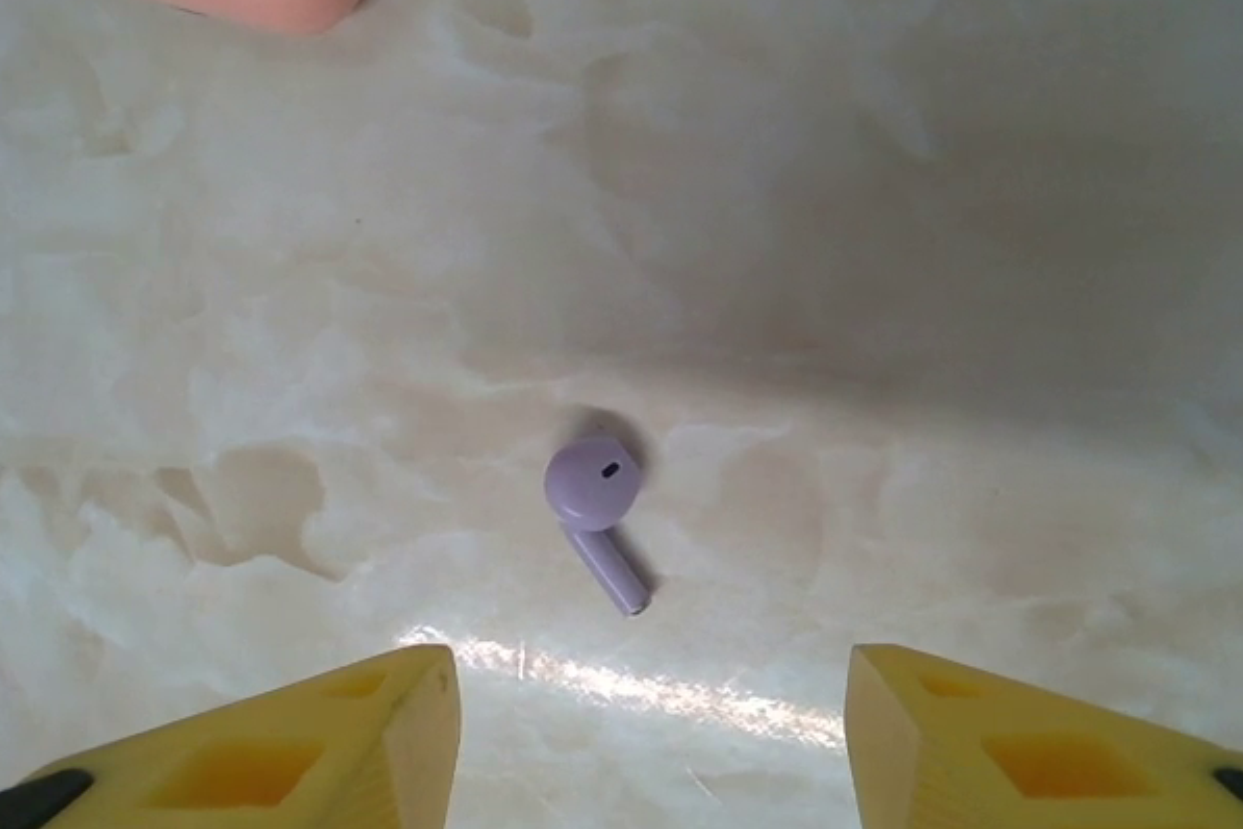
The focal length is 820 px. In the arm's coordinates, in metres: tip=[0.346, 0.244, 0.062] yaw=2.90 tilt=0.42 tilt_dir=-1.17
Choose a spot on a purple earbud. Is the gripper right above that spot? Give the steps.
Purple earbud: at (596, 513)
Spot straight below the gripper: (728, 541)
Offset right in the picture ≈ -0.022 m
Offset up in the picture ≈ 0.006 m
Picture right, in the arm's axes = (cos(yaw), sin(yaw)) = (cos(2.90), sin(2.90)) = (-0.971, 0.239)
Picture up, in the arm's axes = (-sin(yaw), cos(yaw)) = (-0.239, -0.971)
Move = offset right × picture right + offset up × picture up = -0.022 × (-0.971, 0.239) + 0.006 × (-0.239, -0.971) = (0.020, -0.011) m
Target = tip + move = (0.346, 0.244) + (0.020, -0.011) = (0.366, 0.233) m
Length of the move = √(0.020² + (-0.011)²) = 0.023 m
Lined up (within 0.02 m)? 0.023 ≥ 0.02, so no
